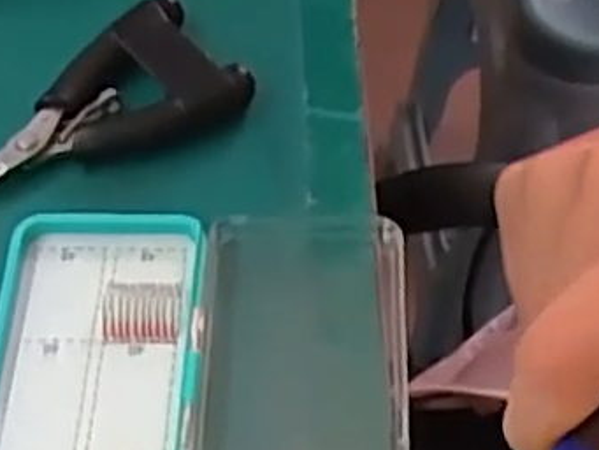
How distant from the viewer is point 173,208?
320 millimetres

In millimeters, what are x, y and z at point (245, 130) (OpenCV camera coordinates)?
(-17, -30, 347)

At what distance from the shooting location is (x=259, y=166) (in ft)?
1.11

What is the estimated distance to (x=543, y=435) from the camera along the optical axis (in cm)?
24.0

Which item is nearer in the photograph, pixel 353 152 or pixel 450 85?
pixel 353 152

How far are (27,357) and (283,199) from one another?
3.47 inches

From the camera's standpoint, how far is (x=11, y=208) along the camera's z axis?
0.33 meters

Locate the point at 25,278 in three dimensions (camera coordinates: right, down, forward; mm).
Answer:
(-79, 15, 313)

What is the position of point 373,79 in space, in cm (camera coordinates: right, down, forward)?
(9.2, -18.2, 136.2)

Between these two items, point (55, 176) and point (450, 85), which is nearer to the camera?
point (55, 176)

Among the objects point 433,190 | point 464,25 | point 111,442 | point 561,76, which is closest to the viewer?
point 111,442

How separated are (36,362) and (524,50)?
508 millimetres

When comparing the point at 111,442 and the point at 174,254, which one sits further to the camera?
the point at 174,254

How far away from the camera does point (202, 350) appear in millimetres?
291

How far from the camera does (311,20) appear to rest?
1.225 ft

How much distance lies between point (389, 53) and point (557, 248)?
3.662ft

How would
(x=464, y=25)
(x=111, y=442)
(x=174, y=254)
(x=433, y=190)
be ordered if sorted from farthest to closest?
1. (x=464, y=25)
2. (x=433, y=190)
3. (x=174, y=254)
4. (x=111, y=442)

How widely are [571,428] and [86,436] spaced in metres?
0.12

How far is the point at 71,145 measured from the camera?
1.114ft

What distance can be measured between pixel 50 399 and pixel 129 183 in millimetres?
73

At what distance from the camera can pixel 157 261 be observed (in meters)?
0.32

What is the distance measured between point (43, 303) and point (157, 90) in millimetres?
80

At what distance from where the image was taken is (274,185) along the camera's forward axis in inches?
13.14
